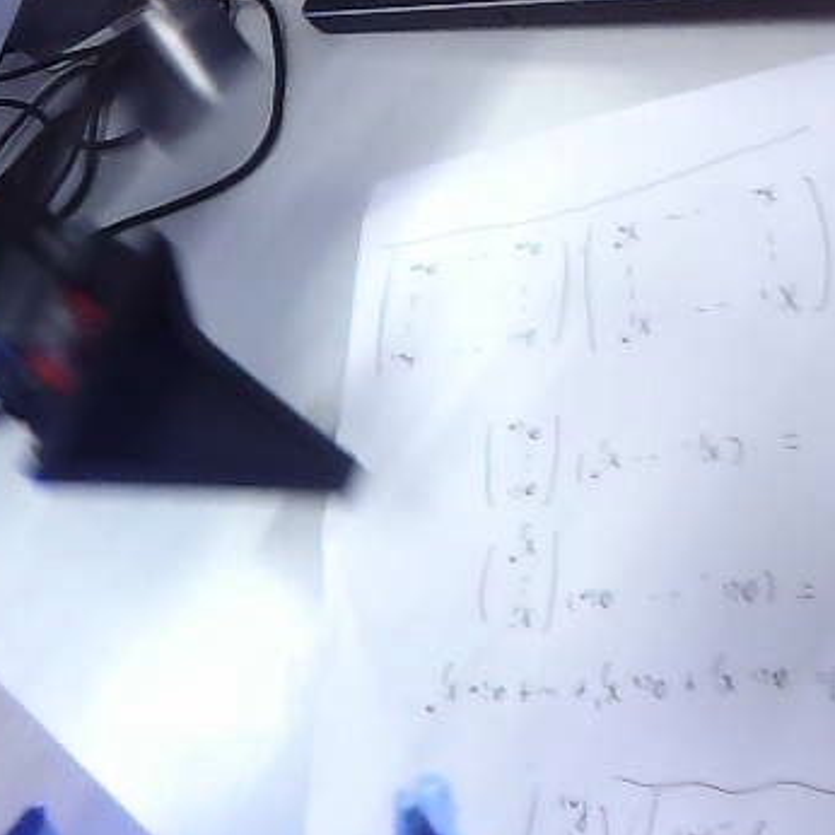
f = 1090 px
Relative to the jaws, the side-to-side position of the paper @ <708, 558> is 11.0 centimetres right.
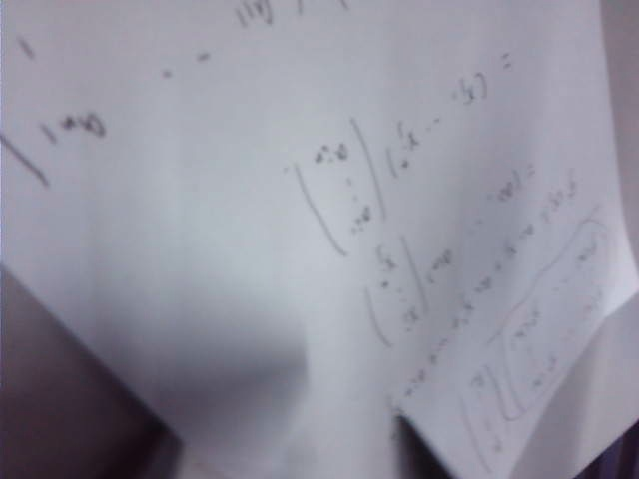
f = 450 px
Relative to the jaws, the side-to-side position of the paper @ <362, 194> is 1.8 centimetres right.
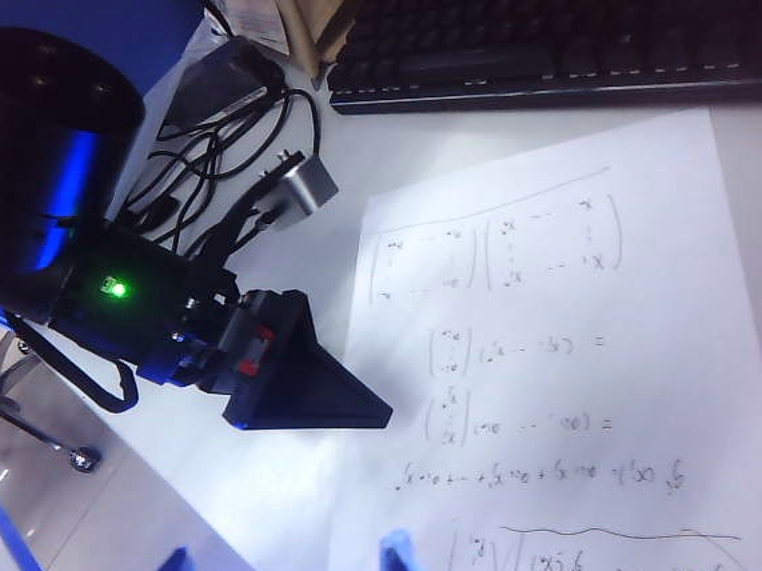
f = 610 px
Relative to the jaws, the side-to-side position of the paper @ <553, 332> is 11.5 centimetres right.
